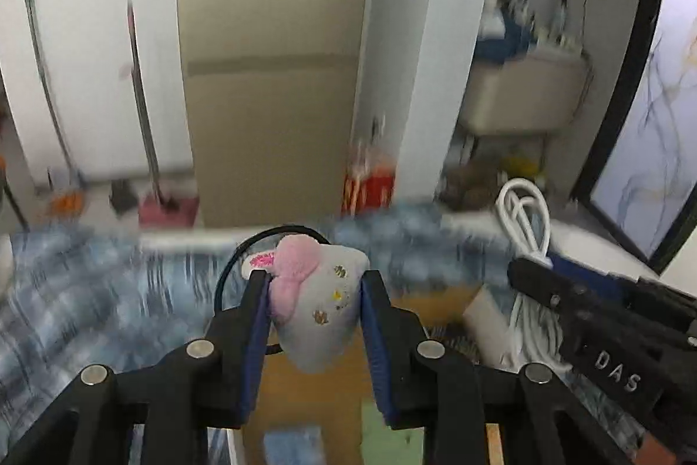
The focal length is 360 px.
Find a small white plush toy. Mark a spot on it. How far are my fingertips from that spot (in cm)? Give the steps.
Where the fingertips would meet: pixel (314, 281), depth: about 13.1 cm
Small white plush toy: pixel (317, 280), depth: about 11.2 cm
Forward = object depth - fingertip depth = 11.2 - 13.1 = -1.9 cm
Right of the fingertips: about 0.1 cm
Down from the fingertips: about -0.5 cm
Total distance = sqrt(forward^2 + right^2 + down^2) = sqrt((-1.9)^2 + 0.1^2 + (-0.5)^2) = 2.0 cm
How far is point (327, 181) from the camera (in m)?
1.285
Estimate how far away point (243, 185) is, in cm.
120.3
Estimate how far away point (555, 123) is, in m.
1.514
